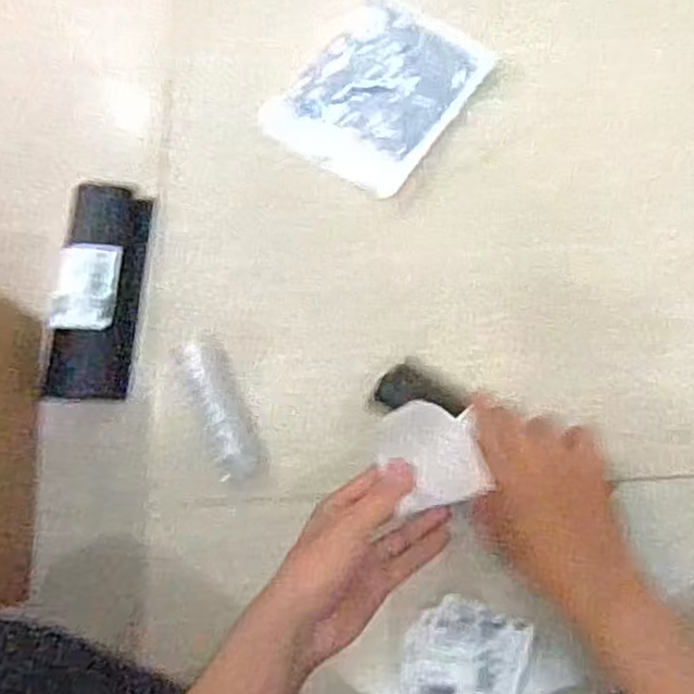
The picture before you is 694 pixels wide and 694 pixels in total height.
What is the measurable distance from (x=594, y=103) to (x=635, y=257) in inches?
6.77

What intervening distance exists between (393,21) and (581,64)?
0.20 metres

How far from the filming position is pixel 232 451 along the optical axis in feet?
2.22

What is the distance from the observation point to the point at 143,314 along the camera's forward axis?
2.405ft

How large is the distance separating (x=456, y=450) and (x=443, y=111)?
37.1 cm

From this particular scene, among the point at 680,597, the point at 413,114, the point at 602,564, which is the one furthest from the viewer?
the point at 413,114

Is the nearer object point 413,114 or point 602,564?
point 602,564

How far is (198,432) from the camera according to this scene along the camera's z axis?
0.68 metres

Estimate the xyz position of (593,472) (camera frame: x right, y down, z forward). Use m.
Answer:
(0.179, 0.089, 0.539)

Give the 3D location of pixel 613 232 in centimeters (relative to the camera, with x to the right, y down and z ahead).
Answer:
(26.2, -11.3, 72.1)

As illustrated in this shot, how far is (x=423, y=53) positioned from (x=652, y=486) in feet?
1.53

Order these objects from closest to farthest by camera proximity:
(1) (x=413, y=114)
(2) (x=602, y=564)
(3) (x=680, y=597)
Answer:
(2) (x=602, y=564)
(3) (x=680, y=597)
(1) (x=413, y=114)

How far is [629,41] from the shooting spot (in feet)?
2.57

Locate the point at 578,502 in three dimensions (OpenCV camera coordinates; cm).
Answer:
(16.4, 10.8, 52.8)

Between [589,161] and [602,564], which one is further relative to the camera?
[589,161]

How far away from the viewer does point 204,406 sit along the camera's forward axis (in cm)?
68.4

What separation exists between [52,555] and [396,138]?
0.48 meters

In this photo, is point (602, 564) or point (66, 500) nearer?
point (602, 564)

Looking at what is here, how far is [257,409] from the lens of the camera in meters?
0.69

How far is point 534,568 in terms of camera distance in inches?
20.73

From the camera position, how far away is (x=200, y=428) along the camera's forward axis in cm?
68.1

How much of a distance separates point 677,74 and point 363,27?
0.33m

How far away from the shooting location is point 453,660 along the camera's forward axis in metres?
0.61
